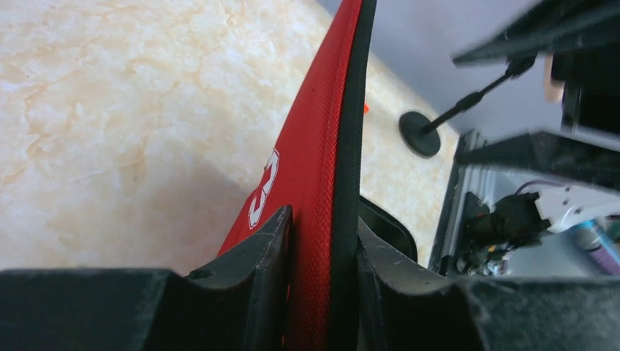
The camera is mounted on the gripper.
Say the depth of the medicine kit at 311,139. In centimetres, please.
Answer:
13.5cm
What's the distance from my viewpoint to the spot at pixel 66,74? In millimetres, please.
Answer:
373mm
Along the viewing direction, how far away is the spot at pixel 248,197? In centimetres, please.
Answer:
42.2cm
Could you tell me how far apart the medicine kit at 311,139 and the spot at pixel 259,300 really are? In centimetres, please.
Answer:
7.8cm
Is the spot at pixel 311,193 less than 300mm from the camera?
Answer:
Yes
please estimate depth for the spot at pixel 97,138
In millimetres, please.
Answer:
363mm
